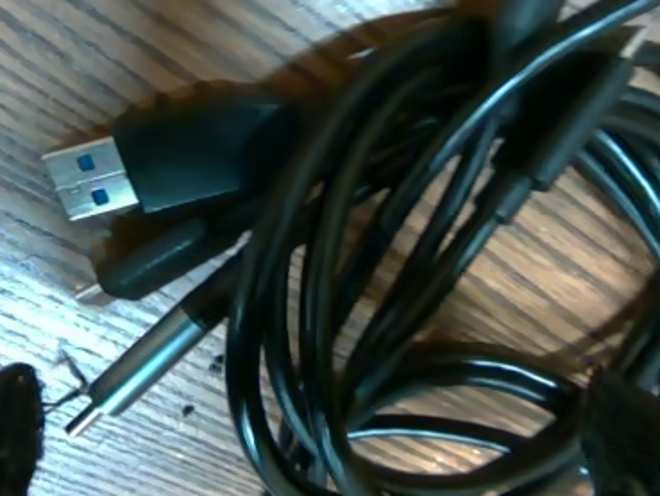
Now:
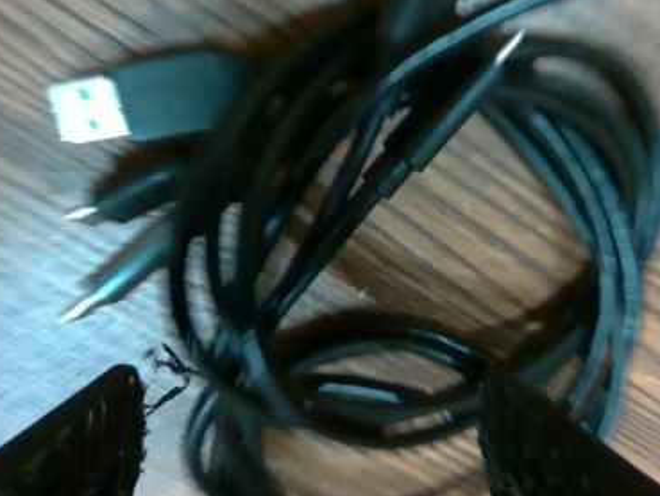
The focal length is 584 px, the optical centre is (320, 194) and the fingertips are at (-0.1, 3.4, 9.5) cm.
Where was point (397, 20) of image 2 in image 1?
[520, 11]
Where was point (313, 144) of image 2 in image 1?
[410, 172]
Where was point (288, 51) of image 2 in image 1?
[374, 64]
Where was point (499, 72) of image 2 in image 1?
[627, 71]
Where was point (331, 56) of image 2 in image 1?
[413, 73]
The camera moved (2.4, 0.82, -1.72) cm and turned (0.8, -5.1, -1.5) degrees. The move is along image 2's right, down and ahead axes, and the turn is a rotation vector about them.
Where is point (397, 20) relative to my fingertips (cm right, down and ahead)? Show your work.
In image 1: (520, 11)
Lens distortion: small
Without the rotation = (520, 11) rotated by (-0.8, 5.1, 1.5) degrees = (584, 20)
Disparity in x = 584 - 397 = 187 px
Pixels from centre = 584 - 320 = 264 px
Depth = (focal length × move right - pixels from centre × move ahead) / disparity = (584 × 2.4 - 264 × (-1.72)) / 187 = (1401.6 - (-454.08)) / 187 = 1855.68 / 187 = 9.9 cm
Right of the camera = (x - centre x) × depth / focal length = (397 - 320) × 9.9 / 584 = 1.3 cm
Down from the camera = (y - centre y) × depth / focal length = (20 - 194) × 9.9 / 584 = -2.9 cm
From the fingertips = (right, down, depth) - fingertips = (1.3, -2.9, 9.9) - (-0.1, 3.4, 9.5) = (1.4, -6.3, 0.4) cm
Would the fingertips close on that exact spot? no
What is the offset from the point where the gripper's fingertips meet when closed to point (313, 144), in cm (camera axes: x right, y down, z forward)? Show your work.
In image 1: (410, 172)
Lens distortion: small
Without the rotation = (410, 172) rotated by (-0.8, 5.1, 1.5) degrees = (465, 183)
Disparity in x = 465 - 313 = 152 px
Pixels from centre = 465 - 320 = 145 px
Depth = (focal length × move right - pixels from centre × move ahead) / disparity = (584 × 2.4 - 145 × (-1.72)) / 152 = (1401.6 - (-249.4)) / 152 = 1651 / 152 = 10.9 cm
Right of the camera = (x - centre x) × depth / focal length = (313 - 320) × 10.9 / 584 = -0.1 cm
Down from the camera = (y - centre y) × depth / focal length = (144 - 194) × 10.9 / 584 = -0.9 cm
From the fingertips = (right, down, depth) - fingertips = (-0.1, -0.9, 10.9) - (-0.1, 3.4, 9.5) = (0.0, -4.3, 1.4) cm
Would the fingertips close on that exact spot? no
